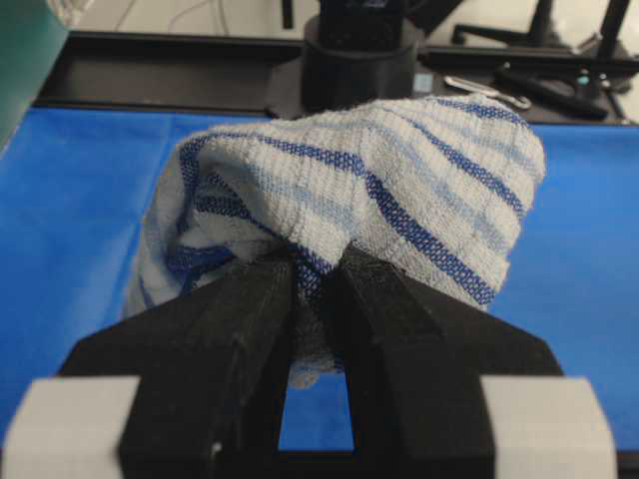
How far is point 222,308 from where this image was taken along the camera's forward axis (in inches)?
4.15

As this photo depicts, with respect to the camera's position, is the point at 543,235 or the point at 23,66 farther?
the point at 23,66

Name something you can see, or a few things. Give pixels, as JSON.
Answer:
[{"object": "towel", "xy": [399, 190]}]

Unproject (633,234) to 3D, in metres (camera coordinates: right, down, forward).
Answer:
(0.306, -0.001, 0.594)

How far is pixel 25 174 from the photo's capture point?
651 millimetres

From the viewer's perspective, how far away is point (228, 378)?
80mm

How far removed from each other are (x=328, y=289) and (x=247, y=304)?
0.032 metres

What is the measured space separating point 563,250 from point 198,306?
0.532m

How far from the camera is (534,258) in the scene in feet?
1.861

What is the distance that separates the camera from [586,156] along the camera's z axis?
26.98 inches

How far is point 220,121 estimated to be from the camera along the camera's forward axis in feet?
2.382

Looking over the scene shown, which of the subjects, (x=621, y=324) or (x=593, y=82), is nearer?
(x=621, y=324)

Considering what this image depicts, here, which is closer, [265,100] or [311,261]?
[311,261]

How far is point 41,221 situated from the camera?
1.958 feet

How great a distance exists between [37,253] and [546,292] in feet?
1.460

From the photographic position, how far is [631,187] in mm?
647

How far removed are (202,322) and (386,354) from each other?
0.095 feet

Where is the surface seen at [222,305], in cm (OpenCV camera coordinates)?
(-1.5, 1.2, 10.7)
